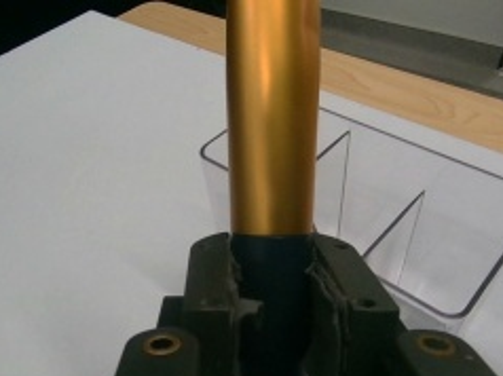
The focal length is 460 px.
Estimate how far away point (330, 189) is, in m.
0.23
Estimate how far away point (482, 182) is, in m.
0.18
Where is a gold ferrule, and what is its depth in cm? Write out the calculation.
Location: (271, 26)
Edge pixels: (229, 118), (315, 118)
Size in the image = 315 - 229 = 86 px
Actual size ~ 1.6 cm
Depth = focal length * actual size / size in the image = 460 * 1.6 / 86 = 8.6 cm
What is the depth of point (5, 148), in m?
0.41
